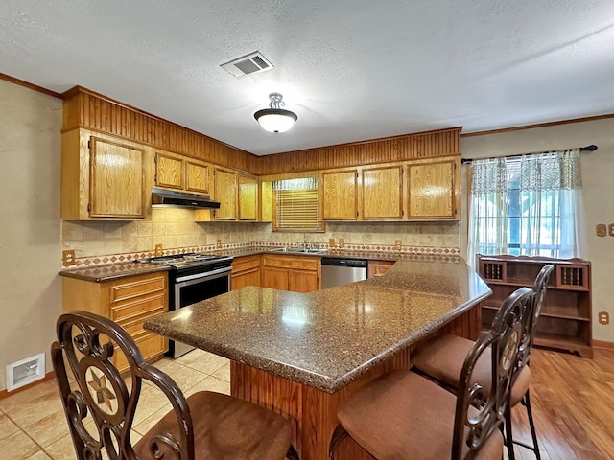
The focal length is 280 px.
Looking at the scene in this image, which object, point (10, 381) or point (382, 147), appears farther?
point (382, 147)

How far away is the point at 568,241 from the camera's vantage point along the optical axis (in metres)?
3.09

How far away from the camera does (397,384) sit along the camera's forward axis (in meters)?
1.08

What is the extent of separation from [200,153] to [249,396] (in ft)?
10.1

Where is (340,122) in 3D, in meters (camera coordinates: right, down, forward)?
(0.36, -1.18, 3.11)

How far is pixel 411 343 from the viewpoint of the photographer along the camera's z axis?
917mm

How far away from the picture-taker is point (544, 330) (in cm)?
322

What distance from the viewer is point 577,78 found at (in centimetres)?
218

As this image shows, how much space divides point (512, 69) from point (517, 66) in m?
0.04

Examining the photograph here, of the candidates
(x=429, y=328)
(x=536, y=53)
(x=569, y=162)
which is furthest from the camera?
(x=569, y=162)

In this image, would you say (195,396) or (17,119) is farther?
(17,119)

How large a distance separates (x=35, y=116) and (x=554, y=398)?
4.70 meters

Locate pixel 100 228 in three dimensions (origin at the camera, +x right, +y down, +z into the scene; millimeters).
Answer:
(-2020, -14, 2781)

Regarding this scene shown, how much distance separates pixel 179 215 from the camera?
11.9 ft

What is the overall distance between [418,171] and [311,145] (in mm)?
1503

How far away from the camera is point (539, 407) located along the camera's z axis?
81.6 inches

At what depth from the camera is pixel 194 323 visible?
104cm

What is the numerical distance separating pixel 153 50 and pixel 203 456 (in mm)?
2179

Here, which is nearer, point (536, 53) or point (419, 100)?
point (536, 53)

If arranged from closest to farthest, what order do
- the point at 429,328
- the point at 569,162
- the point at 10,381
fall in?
the point at 429,328, the point at 10,381, the point at 569,162

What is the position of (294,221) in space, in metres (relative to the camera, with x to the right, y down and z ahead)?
(-0.21, -0.13, 4.59)

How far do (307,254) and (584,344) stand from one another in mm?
3078

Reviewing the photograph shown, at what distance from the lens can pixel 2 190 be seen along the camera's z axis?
218 centimetres
